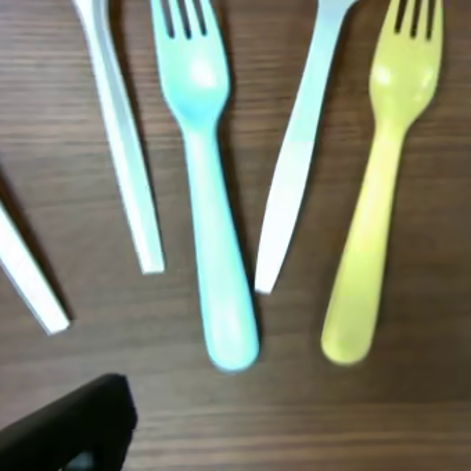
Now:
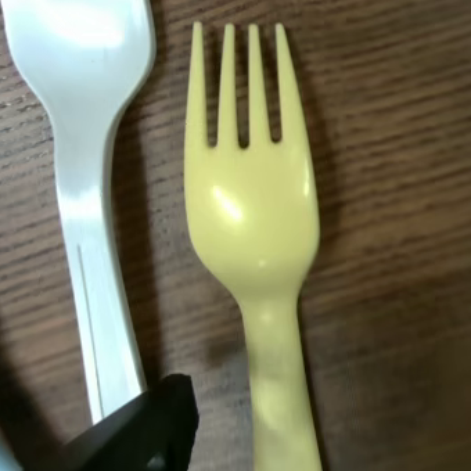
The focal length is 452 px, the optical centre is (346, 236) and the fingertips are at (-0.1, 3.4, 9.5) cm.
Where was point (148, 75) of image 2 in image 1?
out of view
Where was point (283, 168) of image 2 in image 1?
[426, 56]
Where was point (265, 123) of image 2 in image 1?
[424, 30]
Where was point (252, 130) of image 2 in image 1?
[418, 31]
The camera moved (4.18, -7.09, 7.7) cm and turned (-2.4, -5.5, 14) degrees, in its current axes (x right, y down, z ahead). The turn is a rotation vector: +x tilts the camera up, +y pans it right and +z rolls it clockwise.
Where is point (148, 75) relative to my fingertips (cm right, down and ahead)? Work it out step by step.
Match in image 1: out of view, so can't triangulate
Depth by eye ≈ 9.2 cm
Right of the camera = (x - centre x) * depth / focal length = (148 - 346) * 9.2 / 452 = -4.0 cm
Down from the camera = (y - centre y) * depth / focal length = (75 - 236) * 9.2 / 452 = -3.3 cm
Offset = (right, down, depth) - fingertips = (-4.0, -3.3, 9.2) - (-0.1, 3.4, 9.5) = (-3.9, -6.7, -0.3) cm
Is that point where the fingertips would close? no
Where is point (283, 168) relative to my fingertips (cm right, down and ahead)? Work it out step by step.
Match in image 1: (426, 56)
Lens distortion: small
Corrected for the turn = (426, 56) rotated by (2.4, 5.5, -14) degrees = (423, 10)
Parallax in y = 10 - 168 = -158 px
Pixels from centre = 10 - 236 = -226 px
Depth = (focal length * move down - pixels from centre * move ahead) / parallax = (452 * (-7.09) - (-226) * 7.7) / (-158) = (-3204.68 - (-1740.2)) / (-158) = -1464.48 / (-158) = 9.3 cm
Right of the camera = (x - centre x) * depth / focal length = (283 - 346) * 9.3 / 452 = -1.3 cm
Down from the camera = (y - centre y) * depth / focal length = (168 - 236) * 9.3 / 452 = -1.4 cm
Offset = (right, down, depth) - fingertips = (-1.3, -1.4, 9.3) - (-0.1, 3.4, 9.5) = (-1.2, -4.8, -0.2) cm
Is that point where the fingertips would close? no
